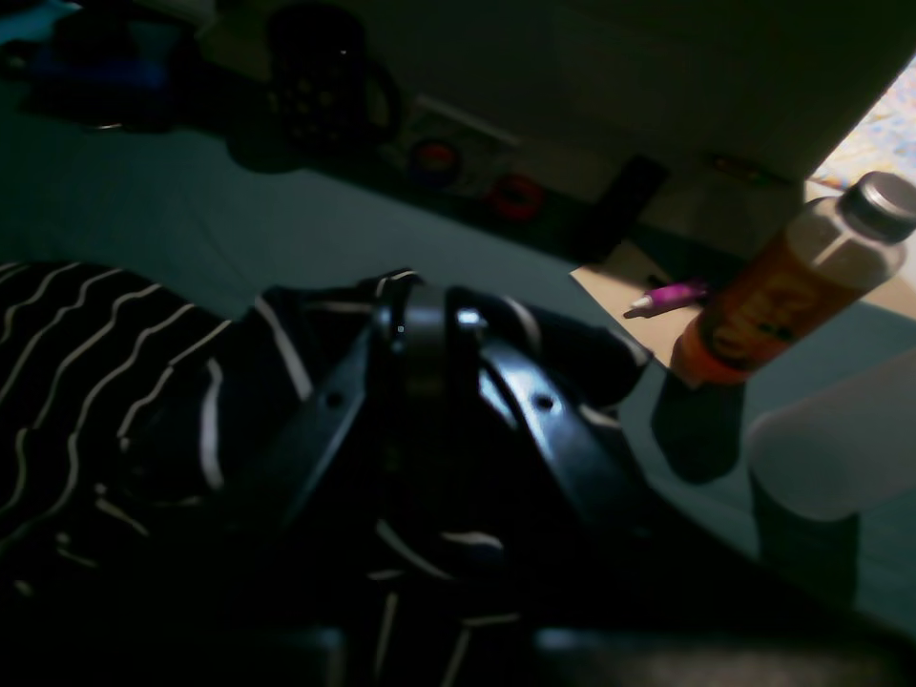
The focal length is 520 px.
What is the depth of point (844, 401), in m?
0.315
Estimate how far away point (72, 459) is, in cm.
30.7
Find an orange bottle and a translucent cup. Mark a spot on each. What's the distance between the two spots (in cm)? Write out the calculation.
Orange bottle: at (834, 254), depth: about 29.1 cm
Translucent cup: at (855, 445), depth: about 31.0 cm
Difference in the image plane: about 11.4 cm
Depth difference = 31.0 - 29.1 = 1.9 cm
Distance = sqrt(difference in the image plane^2 + depth difference^2) = sqrt(11.4^2 + 1.9^2) = 11.6 cm
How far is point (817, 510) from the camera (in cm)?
35.7
